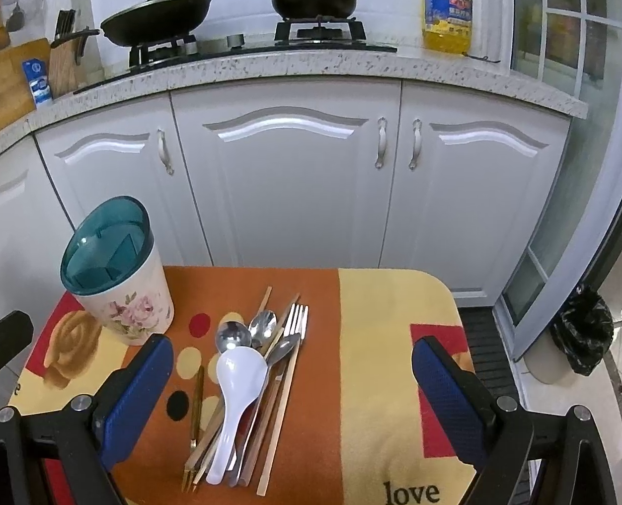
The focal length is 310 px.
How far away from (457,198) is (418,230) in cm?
12.6

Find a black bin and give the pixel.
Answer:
[582, 331]

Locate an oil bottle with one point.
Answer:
[448, 9]

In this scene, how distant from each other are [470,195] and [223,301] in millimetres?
583

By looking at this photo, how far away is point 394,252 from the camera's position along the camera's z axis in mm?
761

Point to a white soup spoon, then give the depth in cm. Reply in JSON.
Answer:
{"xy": [234, 398], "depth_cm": 25.7}

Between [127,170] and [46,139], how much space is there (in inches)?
10.97

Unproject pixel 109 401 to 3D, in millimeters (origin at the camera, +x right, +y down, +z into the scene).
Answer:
(-54, 41, 63)

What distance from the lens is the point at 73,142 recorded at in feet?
1.798

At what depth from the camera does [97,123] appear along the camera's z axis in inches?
20.56

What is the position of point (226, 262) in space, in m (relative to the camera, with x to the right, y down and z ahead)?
(-0.228, 0.028, 0.809)

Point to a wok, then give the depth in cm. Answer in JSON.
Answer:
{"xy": [157, 19], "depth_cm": 52.5}

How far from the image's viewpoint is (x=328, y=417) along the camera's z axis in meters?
0.268

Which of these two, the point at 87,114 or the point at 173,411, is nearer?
the point at 173,411

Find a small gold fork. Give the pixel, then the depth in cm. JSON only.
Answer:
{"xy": [195, 418], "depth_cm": 26.1}

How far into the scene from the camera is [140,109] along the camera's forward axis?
1.684 ft

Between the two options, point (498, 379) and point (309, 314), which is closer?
point (309, 314)

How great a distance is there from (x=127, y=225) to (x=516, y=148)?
0.746 m

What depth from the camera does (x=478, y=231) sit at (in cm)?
70.8

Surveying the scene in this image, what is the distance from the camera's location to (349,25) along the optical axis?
64.2 centimetres

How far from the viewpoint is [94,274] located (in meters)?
0.288

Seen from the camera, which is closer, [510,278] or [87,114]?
[87,114]
